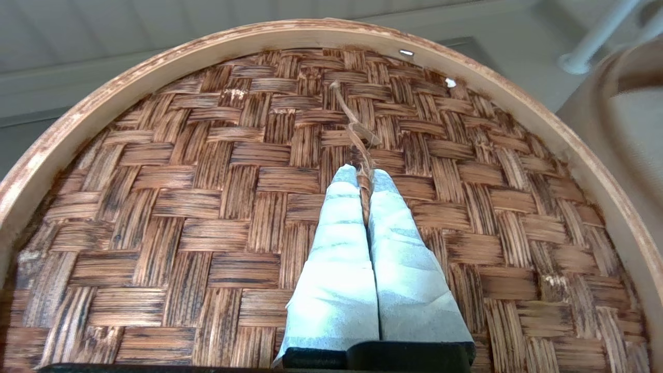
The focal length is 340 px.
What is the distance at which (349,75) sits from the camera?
190 millimetres

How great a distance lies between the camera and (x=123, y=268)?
0.411ft

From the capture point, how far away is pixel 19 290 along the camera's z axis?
0.119 metres

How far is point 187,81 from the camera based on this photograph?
0.179 m

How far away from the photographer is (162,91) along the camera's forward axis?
0.569 feet

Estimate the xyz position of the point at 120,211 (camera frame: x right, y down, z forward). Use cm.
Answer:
(-8.8, 0.9, 13.8)

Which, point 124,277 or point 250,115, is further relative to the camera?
point 250,115

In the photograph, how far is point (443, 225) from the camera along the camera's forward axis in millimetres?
144

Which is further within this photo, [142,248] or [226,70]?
[226,70]

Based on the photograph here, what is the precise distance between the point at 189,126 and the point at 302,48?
3.35 inches

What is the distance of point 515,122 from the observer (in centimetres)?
17.7

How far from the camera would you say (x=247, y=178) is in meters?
0.149

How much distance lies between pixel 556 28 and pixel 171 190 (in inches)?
31.71

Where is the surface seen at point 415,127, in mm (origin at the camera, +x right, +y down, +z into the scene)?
(42, -32, 170)

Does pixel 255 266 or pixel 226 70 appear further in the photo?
pixel 226 70

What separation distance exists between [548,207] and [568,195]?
0.050 feet

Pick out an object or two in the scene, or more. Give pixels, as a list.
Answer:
- thin twisted bamboo handle (362,171)

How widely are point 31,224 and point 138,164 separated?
0.146ft
